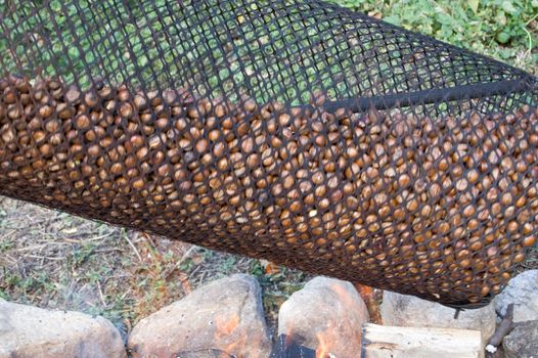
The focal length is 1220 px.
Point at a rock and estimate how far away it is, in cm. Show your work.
Pixel: (435, 314)
Edges: (382, 307), (494, 323)
Size in pixels = sqrt((494 - 382)^2 + (323 - 307)^2) = 113 px
Physical size: about 24.0 cm
Distance = focal length * physical size / size in pixels = 1220 * 24.0 / 113 = 259.1 cm
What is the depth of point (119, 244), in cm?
302.6
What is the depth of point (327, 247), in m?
1.910
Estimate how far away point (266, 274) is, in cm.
290.8
